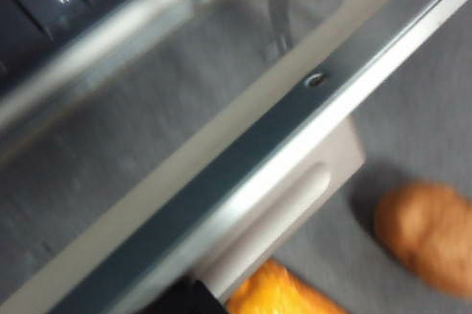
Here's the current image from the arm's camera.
What is the separation between the fingertips and the handle at (279, 216) (cm)? Format: JSON

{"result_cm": 3.7}

